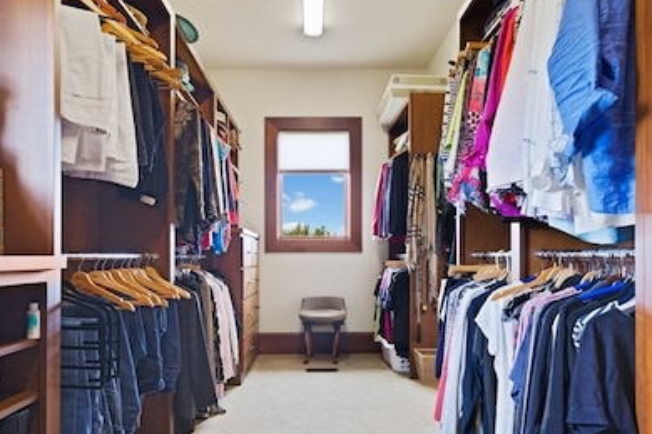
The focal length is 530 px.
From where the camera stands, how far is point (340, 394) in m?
3.74

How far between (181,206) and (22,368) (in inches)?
58.4

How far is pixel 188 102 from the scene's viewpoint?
9.86ft

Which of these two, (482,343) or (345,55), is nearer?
(482,343)

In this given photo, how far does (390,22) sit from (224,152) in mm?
1830

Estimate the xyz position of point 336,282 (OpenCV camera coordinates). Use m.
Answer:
(0.11, 0.68, 5.39)

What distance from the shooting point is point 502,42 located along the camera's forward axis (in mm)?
2023

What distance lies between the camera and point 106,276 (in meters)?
2.18

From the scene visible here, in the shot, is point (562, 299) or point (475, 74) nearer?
point (562, 299)

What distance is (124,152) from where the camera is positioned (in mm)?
1910

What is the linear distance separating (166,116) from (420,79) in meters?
2.48

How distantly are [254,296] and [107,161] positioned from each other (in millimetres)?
3216

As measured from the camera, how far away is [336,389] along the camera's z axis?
12.7 feet

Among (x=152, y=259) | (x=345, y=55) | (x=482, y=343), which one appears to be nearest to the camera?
(x=482, y=343)

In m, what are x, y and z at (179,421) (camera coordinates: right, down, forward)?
(-0.80, 1.12, 2.81)

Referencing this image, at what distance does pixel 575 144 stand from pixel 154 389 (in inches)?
71.7

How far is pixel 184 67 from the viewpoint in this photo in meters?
3.21

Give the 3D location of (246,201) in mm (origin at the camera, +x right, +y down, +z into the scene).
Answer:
(-817, -152, 5434)

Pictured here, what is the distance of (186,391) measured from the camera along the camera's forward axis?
2.65m

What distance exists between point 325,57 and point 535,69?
3789mm

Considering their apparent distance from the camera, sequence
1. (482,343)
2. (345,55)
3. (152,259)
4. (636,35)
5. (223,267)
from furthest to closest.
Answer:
(345,55), (223,267), (152,259), (482,343), (636,35)

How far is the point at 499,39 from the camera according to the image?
206 centimetres

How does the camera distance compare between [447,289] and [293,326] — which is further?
[293,326]
